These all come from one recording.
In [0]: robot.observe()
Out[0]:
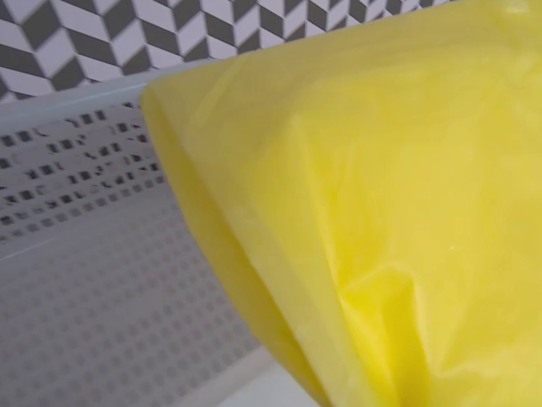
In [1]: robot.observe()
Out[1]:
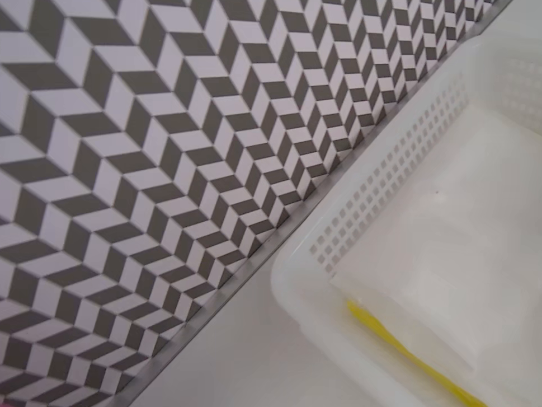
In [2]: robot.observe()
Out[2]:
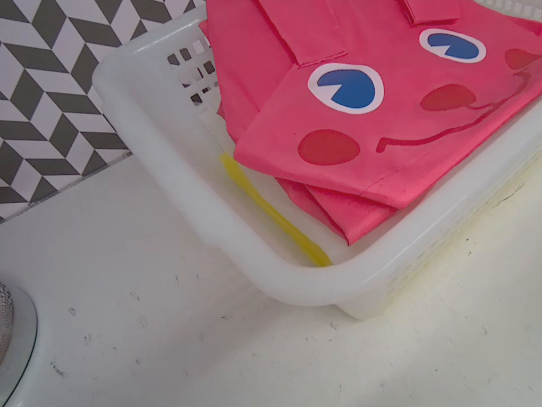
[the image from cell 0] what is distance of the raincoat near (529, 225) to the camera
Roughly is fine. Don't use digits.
Four inches.
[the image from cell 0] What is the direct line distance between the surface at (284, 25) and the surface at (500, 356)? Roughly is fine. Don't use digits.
Fifteen inches.
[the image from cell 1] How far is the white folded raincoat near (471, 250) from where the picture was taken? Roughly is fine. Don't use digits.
Fourteen inches.
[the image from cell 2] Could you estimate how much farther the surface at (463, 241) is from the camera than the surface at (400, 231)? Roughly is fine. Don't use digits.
Three inches.
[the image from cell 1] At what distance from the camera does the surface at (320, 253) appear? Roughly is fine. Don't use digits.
Fourteen inches.
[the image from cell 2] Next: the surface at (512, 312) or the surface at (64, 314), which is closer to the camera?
The surface at (512, 312).
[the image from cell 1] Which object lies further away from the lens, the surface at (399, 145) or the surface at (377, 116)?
The surface at (377, 116).
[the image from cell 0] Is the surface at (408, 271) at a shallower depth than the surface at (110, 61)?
Yes.
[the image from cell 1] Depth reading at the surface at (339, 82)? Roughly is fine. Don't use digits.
Eighteen inches.
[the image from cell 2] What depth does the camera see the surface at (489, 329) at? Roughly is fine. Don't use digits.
Eight inches.
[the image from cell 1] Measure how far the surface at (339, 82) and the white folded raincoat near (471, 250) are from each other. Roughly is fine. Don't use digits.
Ten inches.
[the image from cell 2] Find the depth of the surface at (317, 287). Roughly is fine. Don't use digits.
Six inches.
